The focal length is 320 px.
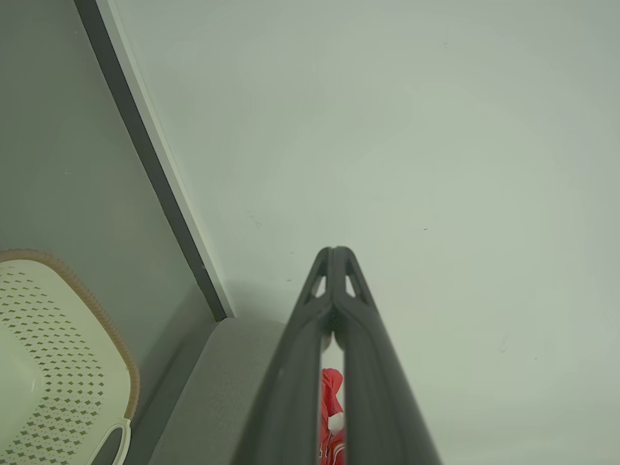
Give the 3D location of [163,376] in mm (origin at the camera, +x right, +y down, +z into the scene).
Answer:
(-327, 322, 693)

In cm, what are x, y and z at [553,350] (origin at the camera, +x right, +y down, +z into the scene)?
(62.5, 30.2, 72.2)

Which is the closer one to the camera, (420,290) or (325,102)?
(325,102)

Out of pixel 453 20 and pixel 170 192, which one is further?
pixel 170 192

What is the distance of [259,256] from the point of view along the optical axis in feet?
2.405

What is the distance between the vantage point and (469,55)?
1.614ft

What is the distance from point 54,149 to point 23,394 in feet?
1.191

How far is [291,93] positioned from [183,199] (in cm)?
31.5

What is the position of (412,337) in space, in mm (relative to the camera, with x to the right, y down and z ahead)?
(271, 276, 785)

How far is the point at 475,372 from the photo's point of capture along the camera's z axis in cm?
80.5

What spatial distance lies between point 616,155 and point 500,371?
593mm

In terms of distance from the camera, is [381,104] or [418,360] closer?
[381,104]

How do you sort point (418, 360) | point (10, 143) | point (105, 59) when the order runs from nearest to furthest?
1. point (10, 143)
2. point (105, 59)
3. point (418, 360)

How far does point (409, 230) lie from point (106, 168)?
60.5 cm

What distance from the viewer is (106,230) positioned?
0.575 m

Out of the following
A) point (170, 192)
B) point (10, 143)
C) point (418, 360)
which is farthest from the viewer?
point (418, 360)

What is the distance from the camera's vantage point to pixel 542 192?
1.829 feet

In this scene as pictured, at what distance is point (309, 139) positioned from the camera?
58.7 cm

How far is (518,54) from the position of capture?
48.1 cm

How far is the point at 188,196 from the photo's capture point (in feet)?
2.197

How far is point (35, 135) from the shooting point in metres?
0.477

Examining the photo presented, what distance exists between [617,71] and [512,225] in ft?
0.999

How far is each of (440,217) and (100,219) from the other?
64.7 cm
